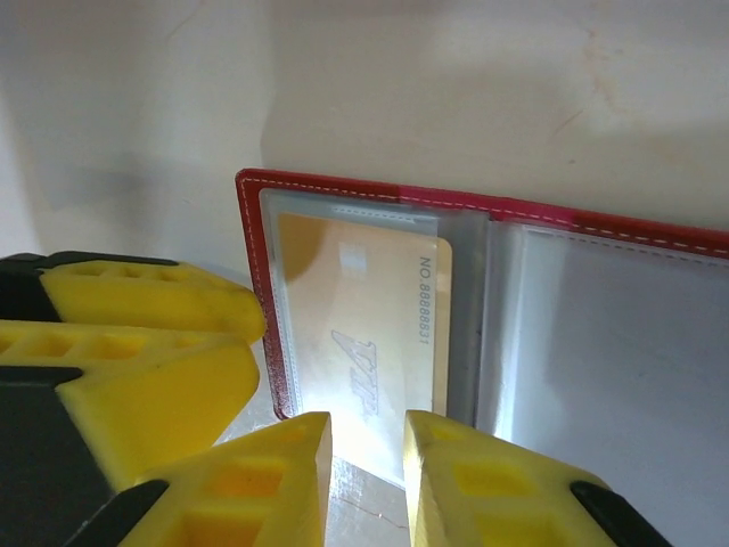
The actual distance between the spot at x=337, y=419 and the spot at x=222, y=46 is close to 5 inches.
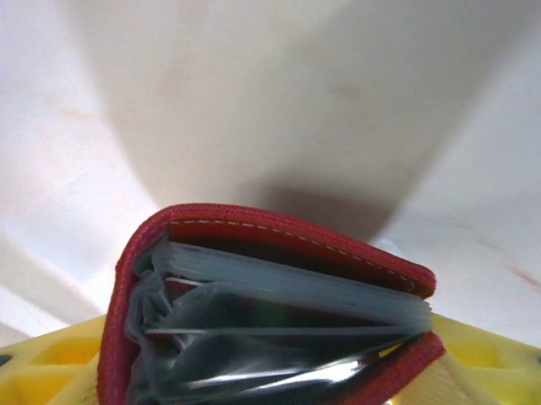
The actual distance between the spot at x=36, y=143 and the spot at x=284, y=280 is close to 4 inches.
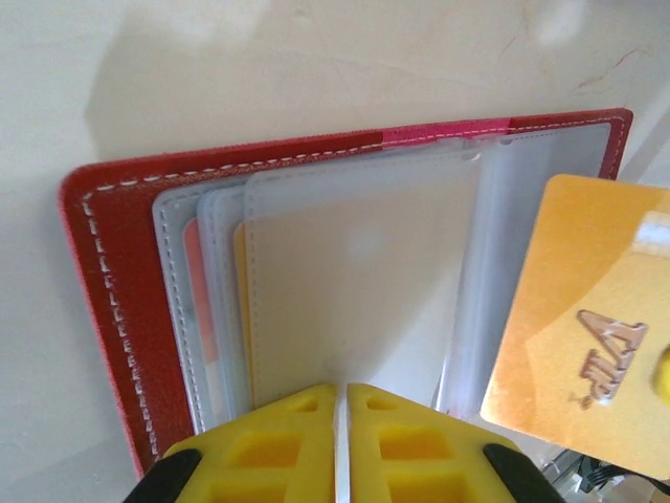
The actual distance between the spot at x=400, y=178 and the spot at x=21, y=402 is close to 3 inches.
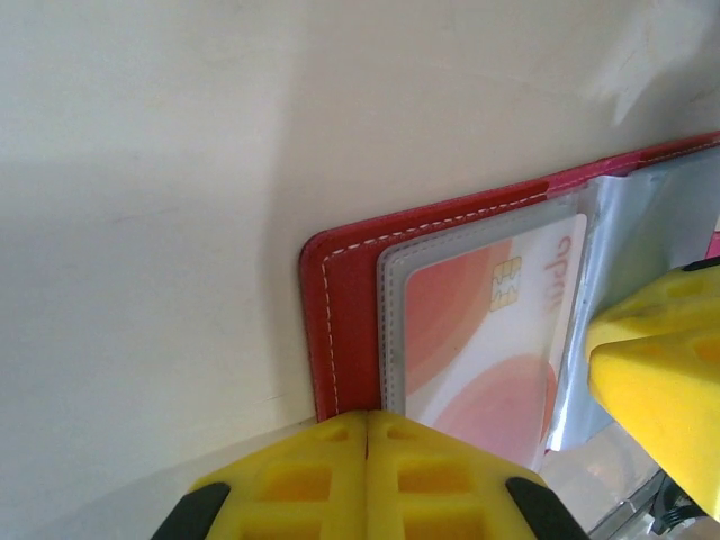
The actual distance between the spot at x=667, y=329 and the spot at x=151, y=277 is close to 5 inches.
